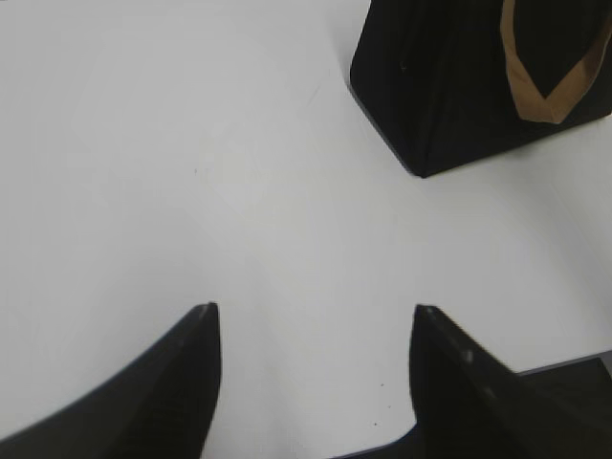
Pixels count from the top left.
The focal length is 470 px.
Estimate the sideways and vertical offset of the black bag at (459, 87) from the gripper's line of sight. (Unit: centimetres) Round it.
12 centimeters right, 3 centimeters up

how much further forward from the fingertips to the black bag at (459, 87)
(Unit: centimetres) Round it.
29 centimeters

